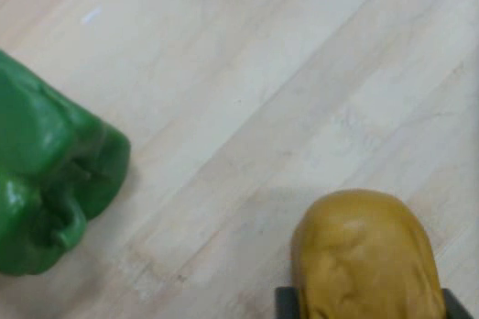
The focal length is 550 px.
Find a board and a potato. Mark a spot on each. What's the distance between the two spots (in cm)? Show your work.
Board: pixel (251, 106), depth ≈ 24.2 cm
Potato: pixel (366, 270), depth ≈ 16.5 cm
Offset across the image ≈ 7.4 cm
Depth offset = 24.2 - 16.5 = 7.7 cm
Distance = sqrt(offset across the image^2 + depth offset^2) = sqrt(7.4^2 + 7.7^2) = 10.7 cm
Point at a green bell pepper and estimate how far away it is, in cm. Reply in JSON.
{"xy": [32, 198], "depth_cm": 17.8}
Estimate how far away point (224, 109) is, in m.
0.242
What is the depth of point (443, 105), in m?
0.242
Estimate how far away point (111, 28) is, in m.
0.247
